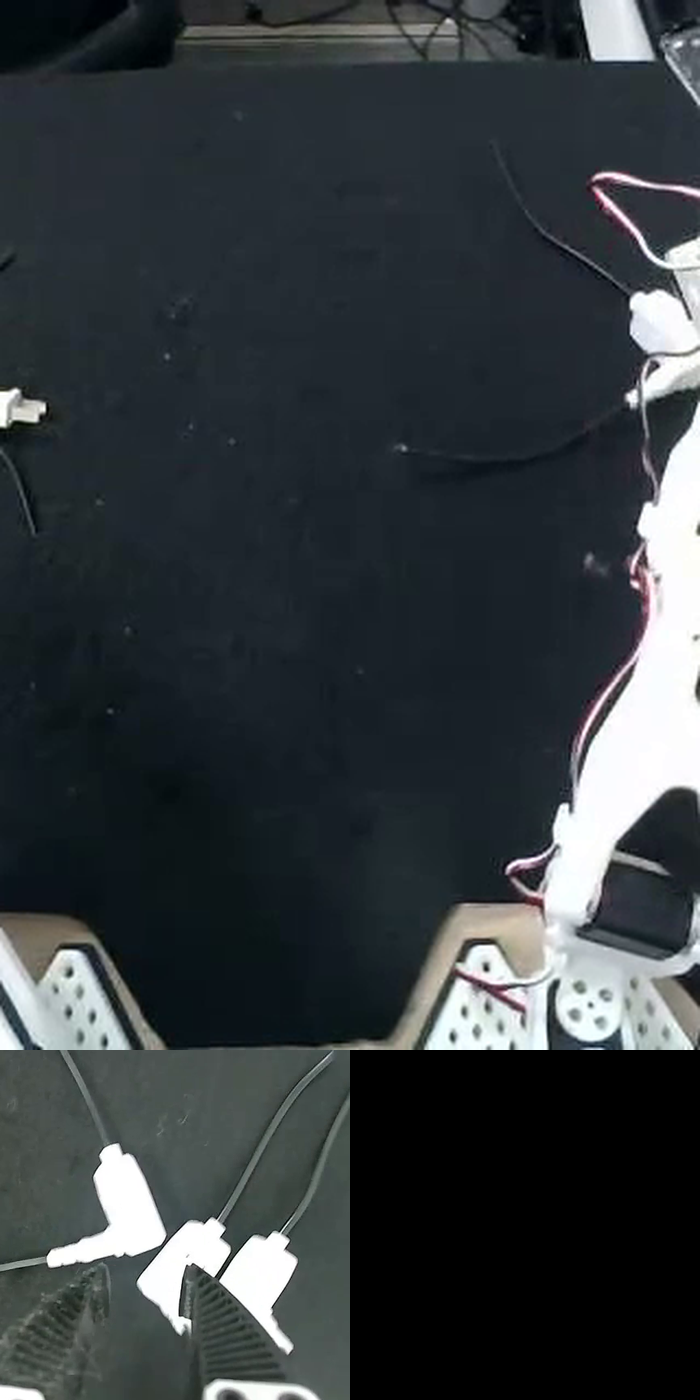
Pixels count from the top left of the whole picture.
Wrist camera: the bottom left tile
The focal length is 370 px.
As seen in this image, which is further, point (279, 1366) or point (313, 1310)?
point (313, 1310)

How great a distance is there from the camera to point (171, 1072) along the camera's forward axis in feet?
0.674

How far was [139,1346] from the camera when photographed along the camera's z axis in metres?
0.216

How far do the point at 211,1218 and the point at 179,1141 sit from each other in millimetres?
49

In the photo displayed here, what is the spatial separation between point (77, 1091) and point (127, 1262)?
3.81 inches

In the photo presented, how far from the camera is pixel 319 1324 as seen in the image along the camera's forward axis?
25.2 centimetres

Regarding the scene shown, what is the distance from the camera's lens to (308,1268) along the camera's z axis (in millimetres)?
245

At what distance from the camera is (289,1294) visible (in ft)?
0.798

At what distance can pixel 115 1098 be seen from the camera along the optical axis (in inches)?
7.78

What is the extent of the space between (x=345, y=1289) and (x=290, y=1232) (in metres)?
0.057

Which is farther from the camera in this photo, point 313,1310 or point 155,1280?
point 313,1310

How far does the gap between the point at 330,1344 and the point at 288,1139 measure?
13.7 cm

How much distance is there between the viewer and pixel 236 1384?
3.09 inches

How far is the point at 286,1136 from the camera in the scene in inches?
9.13

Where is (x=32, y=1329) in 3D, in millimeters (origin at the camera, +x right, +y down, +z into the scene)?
(-37, 27, 93)

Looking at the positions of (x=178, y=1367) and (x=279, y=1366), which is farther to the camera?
(x=178, y=1367)

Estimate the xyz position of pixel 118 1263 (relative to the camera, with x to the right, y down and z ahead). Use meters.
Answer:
(-0.032, 0.022, 0.207)
